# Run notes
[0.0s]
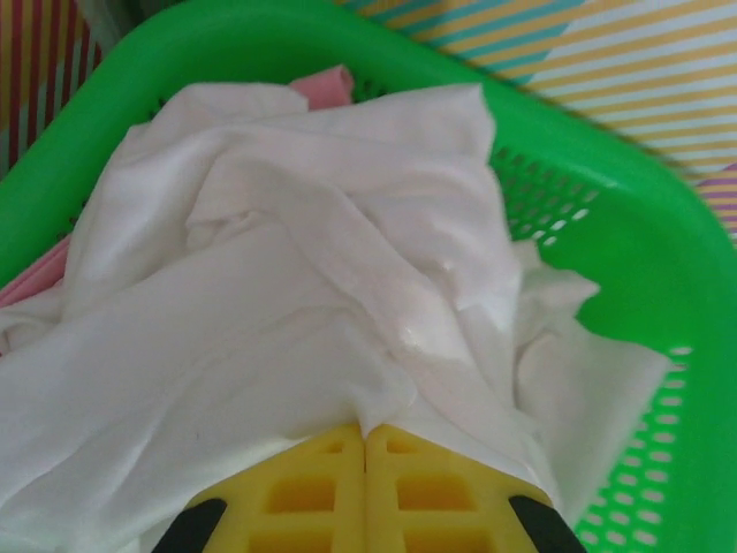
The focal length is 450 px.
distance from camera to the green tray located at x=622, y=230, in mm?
193 mm
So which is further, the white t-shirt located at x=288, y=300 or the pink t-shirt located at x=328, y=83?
the pink t-shirt
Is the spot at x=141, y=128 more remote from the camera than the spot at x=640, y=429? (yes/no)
no
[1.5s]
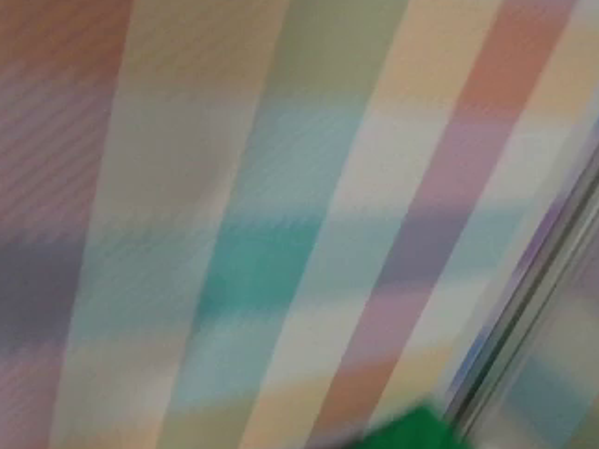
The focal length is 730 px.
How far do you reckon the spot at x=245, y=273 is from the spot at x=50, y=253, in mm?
144 mm
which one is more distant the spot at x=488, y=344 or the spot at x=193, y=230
the spot at x=488, y=344
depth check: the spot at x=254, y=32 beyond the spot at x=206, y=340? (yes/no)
no
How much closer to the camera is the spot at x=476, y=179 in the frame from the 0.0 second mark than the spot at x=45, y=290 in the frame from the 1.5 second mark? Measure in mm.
303 mm
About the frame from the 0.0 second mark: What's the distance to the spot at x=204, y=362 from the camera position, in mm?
105 mm
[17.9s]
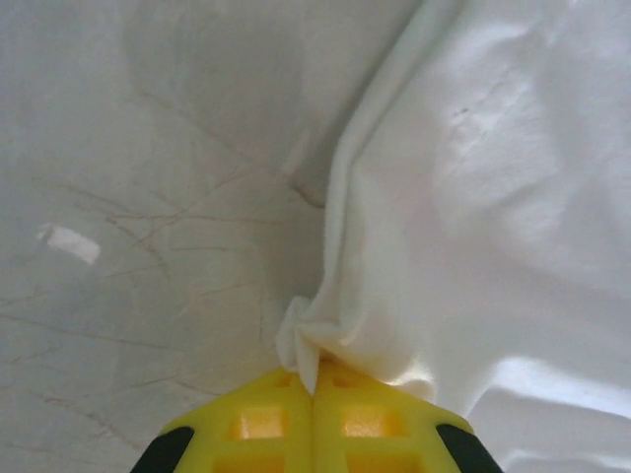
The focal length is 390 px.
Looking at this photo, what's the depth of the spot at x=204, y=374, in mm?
89 mm
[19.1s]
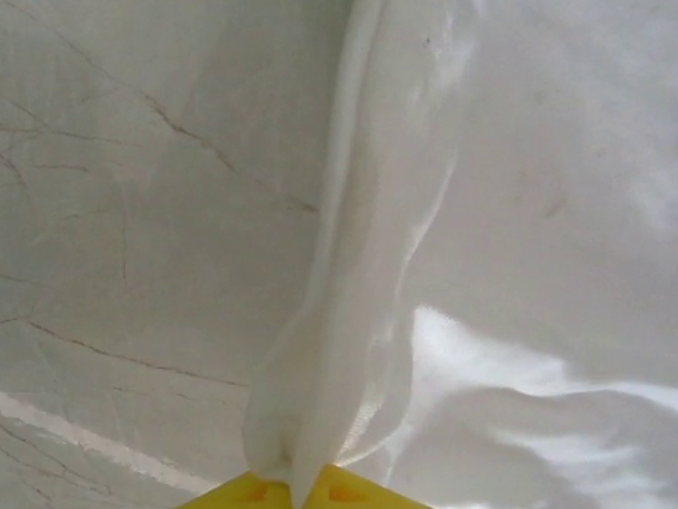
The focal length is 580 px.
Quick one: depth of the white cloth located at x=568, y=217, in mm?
184 mm
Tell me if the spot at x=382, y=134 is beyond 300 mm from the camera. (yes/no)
no
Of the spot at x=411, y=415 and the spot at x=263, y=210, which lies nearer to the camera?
the spot at x=263, y=210
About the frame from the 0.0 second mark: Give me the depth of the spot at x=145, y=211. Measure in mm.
126 mm
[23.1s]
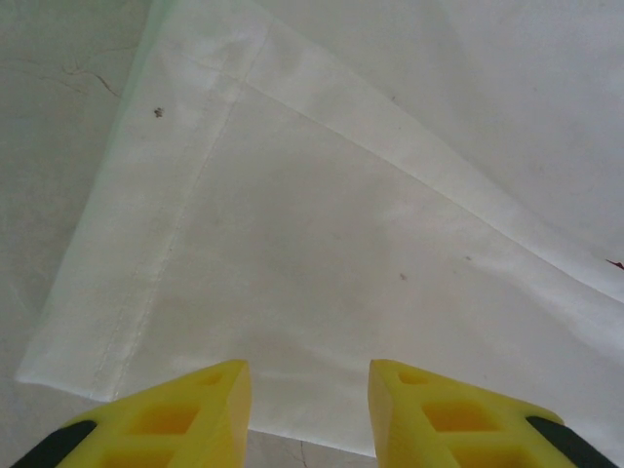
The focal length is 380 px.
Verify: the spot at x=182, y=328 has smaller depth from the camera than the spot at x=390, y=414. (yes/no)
no
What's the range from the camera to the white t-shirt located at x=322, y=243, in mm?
122 mm
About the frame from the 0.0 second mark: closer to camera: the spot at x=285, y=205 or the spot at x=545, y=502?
the spot at x=545, y=502
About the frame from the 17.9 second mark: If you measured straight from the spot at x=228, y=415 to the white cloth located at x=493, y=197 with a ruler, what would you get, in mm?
73 mm
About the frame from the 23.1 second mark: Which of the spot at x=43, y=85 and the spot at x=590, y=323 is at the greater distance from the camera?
the spot at x=590, y=323
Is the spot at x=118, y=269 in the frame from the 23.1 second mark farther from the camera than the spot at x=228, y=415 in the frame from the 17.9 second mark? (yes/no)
yes
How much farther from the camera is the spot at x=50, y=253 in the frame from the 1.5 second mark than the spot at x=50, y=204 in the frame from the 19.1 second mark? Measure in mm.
306 mm
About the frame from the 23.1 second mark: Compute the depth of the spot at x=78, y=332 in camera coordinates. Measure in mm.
111 mm
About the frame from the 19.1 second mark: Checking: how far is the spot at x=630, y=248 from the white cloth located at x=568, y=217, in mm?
33 mm
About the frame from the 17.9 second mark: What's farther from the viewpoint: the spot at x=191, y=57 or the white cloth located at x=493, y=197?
the white cloth located at x=493, y=197
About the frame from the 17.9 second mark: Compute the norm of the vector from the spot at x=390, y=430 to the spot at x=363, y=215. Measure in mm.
42 mm
